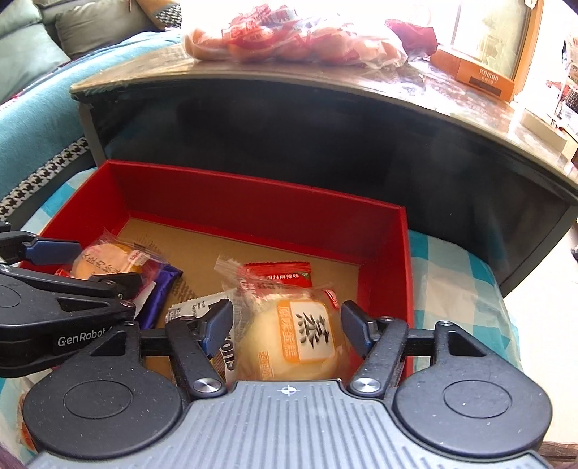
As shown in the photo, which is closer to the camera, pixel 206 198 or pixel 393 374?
pixel 393 374

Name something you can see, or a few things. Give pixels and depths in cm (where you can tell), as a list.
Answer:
- red sachet (278, 274)
- pale steamed cake (289, 342): 12.6 cm
- orange carton (480, 74): 29.5 cm

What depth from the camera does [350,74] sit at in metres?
0.19

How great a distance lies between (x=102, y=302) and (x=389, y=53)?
12.92 inches

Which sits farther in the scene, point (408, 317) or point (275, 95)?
point (275, 95)

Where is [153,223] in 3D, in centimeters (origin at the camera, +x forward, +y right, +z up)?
(25.4, -13.9, 2.2)

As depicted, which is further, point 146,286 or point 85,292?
point 146,286

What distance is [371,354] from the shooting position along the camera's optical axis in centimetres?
7.1

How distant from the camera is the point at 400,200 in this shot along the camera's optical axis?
0.792ft

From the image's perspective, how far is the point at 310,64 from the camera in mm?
204

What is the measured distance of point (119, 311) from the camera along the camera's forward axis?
0.10m

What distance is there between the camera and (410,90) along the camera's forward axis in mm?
187

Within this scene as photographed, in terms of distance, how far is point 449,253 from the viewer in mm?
246

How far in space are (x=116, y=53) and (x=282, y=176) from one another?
1.490 feet

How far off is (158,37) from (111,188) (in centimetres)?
54.0

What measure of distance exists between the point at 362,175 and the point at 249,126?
0.361 ft

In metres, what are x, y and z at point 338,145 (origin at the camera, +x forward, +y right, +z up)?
(0.214, 0.042, 0.083)

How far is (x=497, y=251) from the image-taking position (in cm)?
24.8
